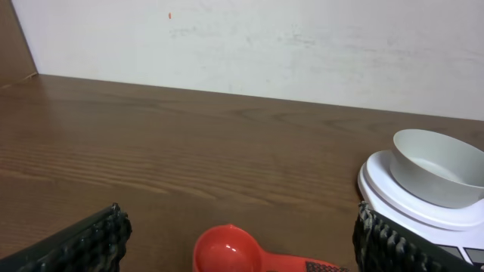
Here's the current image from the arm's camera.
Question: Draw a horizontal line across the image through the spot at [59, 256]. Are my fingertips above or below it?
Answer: above

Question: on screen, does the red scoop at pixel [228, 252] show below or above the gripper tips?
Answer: below

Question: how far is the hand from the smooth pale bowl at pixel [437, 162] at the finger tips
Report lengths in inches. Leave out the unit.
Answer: 14.7

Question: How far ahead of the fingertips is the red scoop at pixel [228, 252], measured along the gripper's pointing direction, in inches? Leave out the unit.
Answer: 3.8

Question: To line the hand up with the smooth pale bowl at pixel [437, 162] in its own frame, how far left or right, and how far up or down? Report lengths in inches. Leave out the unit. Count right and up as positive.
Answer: 10.9, -4.5

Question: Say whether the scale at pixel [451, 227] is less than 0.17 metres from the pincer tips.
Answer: no

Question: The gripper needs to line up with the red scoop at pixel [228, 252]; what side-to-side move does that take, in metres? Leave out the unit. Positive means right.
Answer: -0.015

